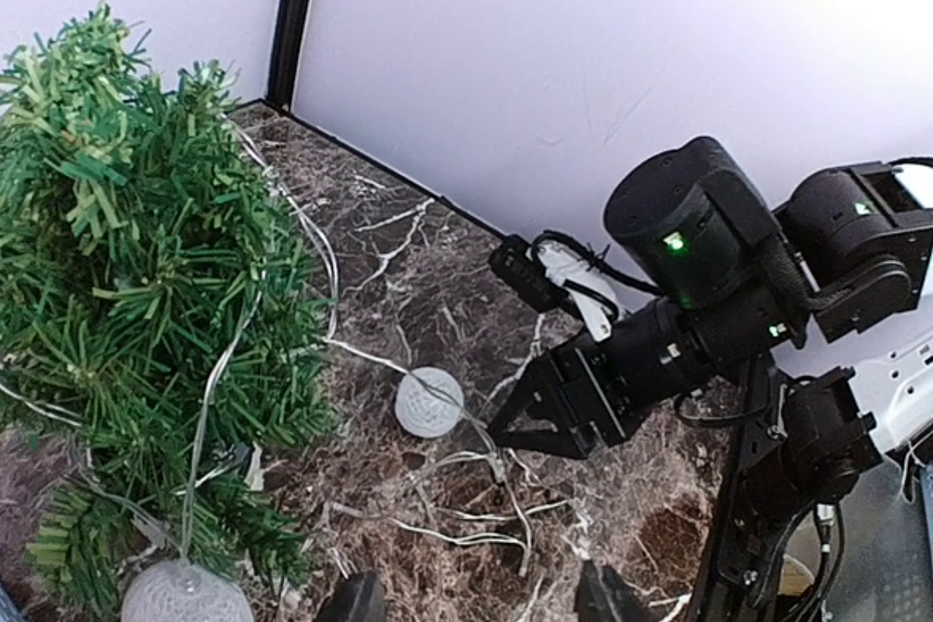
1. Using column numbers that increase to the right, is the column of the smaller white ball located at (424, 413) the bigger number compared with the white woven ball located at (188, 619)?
Yes
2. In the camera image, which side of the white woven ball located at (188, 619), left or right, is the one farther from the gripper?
Left
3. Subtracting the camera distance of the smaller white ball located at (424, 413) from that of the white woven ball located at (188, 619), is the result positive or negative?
Negative
